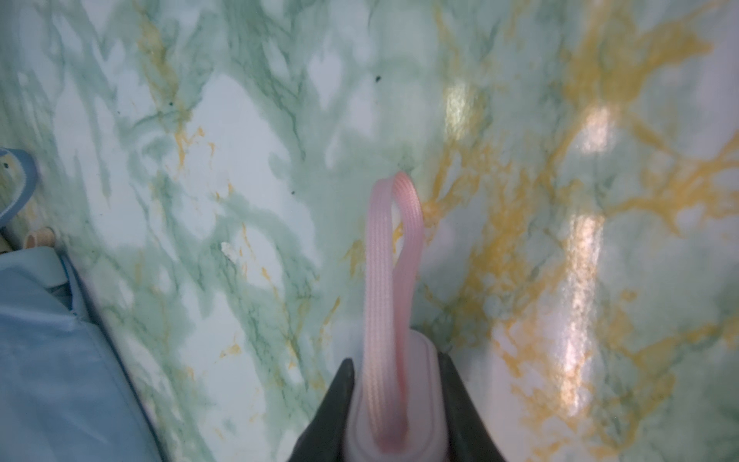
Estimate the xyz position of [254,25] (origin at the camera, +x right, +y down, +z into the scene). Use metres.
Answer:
(-0.053, -0.076, 0.105)

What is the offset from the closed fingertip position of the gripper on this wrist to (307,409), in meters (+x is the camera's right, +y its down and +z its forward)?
(-0.040, 0.038, 0.038)

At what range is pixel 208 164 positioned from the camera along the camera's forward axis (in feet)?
0.409

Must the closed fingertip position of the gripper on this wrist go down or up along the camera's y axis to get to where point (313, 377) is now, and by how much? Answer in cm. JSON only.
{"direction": "down", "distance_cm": 2.0}

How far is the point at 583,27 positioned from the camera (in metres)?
0.075

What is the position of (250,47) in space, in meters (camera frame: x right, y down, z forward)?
(-0.056, -0.070, 0.108)

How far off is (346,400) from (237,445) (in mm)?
135

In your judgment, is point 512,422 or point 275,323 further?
point 275,323

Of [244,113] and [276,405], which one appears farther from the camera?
[276,405]

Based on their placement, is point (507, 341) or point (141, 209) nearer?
point (507, 341)

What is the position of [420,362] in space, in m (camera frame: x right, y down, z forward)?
(0.012, 0.040, 0.081)

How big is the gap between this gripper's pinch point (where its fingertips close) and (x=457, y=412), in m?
0.040

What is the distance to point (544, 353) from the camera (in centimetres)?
9.3

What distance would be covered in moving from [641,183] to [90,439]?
0.294m

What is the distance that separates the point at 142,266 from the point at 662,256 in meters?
0.240

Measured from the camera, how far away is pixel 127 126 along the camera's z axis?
0.136 meters

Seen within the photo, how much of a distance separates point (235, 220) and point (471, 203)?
4.30 inches

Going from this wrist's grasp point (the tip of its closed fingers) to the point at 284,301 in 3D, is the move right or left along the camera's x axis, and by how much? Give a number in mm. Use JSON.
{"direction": "left", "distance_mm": 49}

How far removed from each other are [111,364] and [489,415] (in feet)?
0.748

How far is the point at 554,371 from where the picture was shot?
0.093m

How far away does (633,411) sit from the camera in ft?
0.290

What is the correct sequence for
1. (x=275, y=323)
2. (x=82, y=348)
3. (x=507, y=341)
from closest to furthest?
(x=507, y=341) → (x=275, y=323) → (x=82, y=348)

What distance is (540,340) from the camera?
0.093 metres

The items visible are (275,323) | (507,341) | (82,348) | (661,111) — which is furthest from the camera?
(82,348)

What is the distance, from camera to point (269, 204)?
0.388 ft

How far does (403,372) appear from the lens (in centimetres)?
7.2

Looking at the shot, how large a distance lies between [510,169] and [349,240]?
66 millimetres
